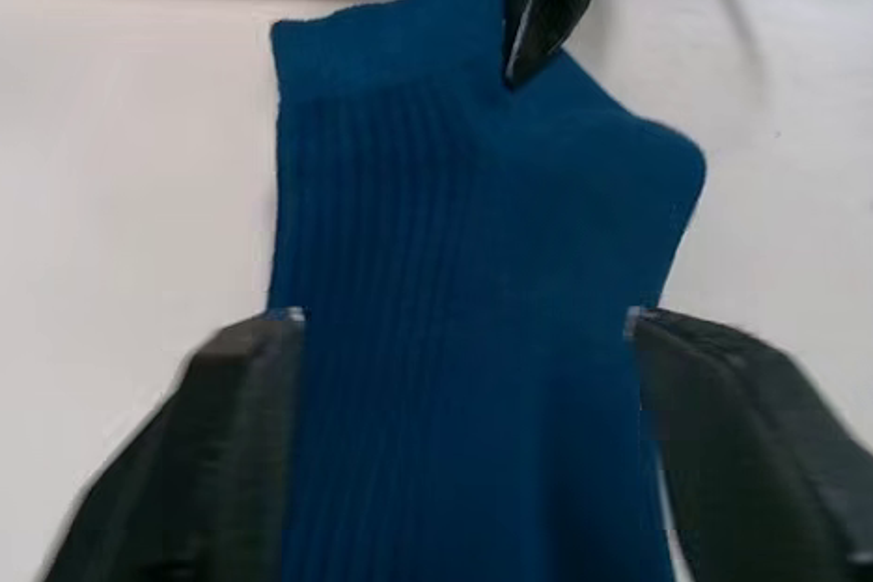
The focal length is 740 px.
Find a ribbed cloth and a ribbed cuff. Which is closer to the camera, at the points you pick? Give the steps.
Ribbed cloth: pixel (472, 228), depth ≈ 12.2 cm
Ribbed cuff: pixel (377, 45), depth ≈ 16.0 cm
Comparison: 12.2 < 16.0
Closer: ribbed cloth
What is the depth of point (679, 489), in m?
0.08
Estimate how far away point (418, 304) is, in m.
0.12
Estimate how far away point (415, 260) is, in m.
0.12
